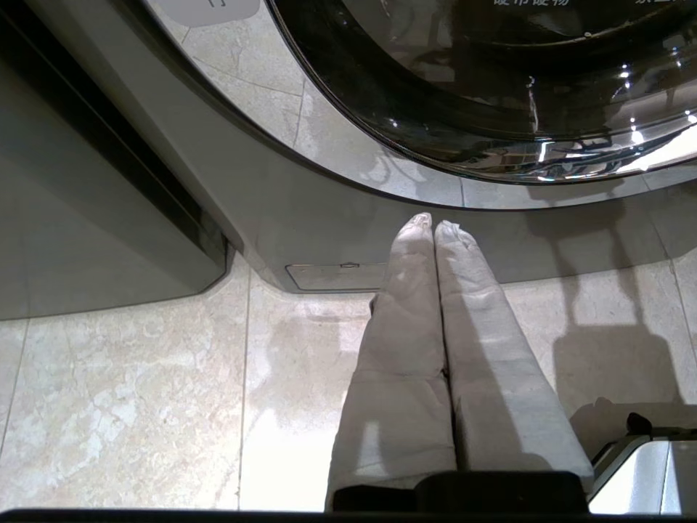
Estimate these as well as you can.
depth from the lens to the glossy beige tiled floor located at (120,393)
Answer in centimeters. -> 71.3 centimeters.
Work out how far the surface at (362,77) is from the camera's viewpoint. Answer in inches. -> 11.6 inches.
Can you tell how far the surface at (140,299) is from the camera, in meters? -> 0.713 meters.
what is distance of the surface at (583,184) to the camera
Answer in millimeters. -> 365 millimeters.
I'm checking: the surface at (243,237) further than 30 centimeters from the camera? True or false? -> True.
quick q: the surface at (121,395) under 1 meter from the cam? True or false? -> True.
